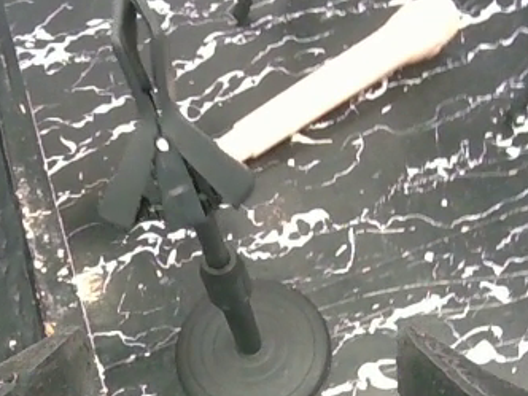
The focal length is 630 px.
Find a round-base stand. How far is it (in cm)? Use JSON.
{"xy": [247, 390], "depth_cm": 41.6}
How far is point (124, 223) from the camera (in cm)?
20.2
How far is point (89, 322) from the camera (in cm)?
47.5
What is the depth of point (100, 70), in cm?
59.4
